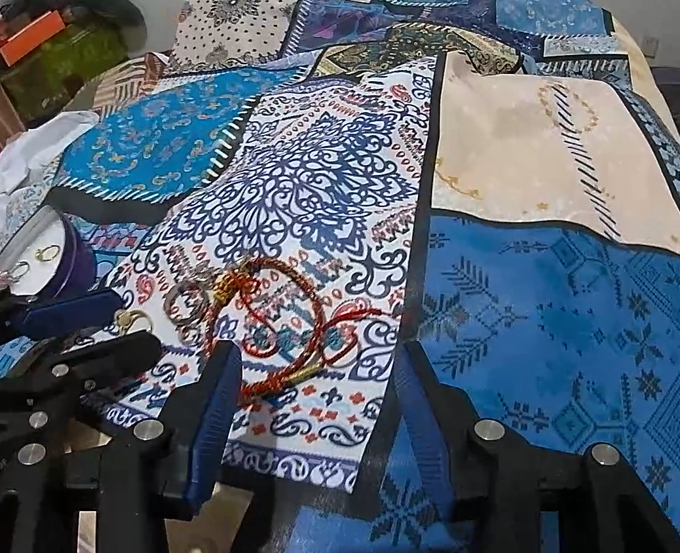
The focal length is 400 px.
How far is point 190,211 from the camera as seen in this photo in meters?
0.209

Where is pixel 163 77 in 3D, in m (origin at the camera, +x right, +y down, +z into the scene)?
(-0.304, -0.345, 0.594)

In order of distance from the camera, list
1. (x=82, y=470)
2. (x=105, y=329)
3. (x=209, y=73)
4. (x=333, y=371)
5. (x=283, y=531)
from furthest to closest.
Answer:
1. (x=209, y=73)
2. (x=105, y=329)
3. (x=333, y=371)
4. (x=283, y=531)
5. (x=82, y=470)

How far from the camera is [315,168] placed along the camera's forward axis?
8.22 inches

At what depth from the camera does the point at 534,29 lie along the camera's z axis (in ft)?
1.564

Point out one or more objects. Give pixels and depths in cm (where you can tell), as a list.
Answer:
- bedspread (587, 319): 14.2 cm
- bracelet (284, 329)

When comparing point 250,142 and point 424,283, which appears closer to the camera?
point 424,283

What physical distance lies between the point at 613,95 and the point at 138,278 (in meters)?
0.383

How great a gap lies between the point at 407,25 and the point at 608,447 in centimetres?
51.1

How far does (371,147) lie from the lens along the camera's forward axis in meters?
0.218

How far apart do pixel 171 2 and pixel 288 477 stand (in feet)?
6.023

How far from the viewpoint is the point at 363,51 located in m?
0.421

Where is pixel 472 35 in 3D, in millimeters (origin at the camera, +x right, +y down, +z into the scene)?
(171, -297, 421)

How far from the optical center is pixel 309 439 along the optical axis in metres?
0.120

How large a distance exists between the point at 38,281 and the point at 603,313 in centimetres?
33.2

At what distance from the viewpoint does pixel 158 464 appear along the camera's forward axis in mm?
68

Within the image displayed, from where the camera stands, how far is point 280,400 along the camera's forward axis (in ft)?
0.449
